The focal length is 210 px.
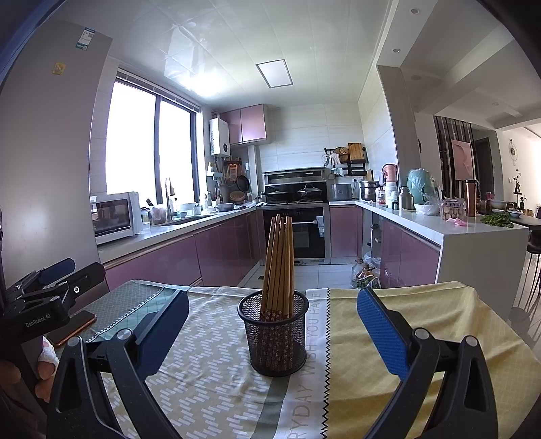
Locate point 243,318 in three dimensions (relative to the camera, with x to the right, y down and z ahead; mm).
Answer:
(-33, 98, 226)

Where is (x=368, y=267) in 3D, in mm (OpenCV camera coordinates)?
(803, 280, 1588)

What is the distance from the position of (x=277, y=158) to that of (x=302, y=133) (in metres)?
0.552

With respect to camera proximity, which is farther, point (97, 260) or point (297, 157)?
point (297, 157)

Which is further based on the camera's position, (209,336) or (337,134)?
(337,134)

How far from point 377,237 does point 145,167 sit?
2235 millimetres

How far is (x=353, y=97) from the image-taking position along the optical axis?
236.3 centimetres

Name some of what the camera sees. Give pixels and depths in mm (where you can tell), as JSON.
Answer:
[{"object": "oven", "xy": [306, 233], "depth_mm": 2564}, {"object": "phone", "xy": [73, 326]}, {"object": "patterned tablecloth", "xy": [210, 371], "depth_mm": 239}, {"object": "white counter", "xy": [450, 233], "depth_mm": 501}, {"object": "black mesh cup", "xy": [276, 333]}]

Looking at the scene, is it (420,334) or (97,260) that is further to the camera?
(97,260)

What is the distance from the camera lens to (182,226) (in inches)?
50.46

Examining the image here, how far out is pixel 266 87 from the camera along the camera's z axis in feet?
6.961

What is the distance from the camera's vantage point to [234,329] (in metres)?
0.349

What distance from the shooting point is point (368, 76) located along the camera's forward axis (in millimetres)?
1699

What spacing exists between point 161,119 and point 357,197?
2640 millimetres

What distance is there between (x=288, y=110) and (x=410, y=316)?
10.609 feet

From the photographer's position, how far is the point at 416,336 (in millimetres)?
61

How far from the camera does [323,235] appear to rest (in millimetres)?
2511

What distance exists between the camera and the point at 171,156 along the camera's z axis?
2050 millimetres
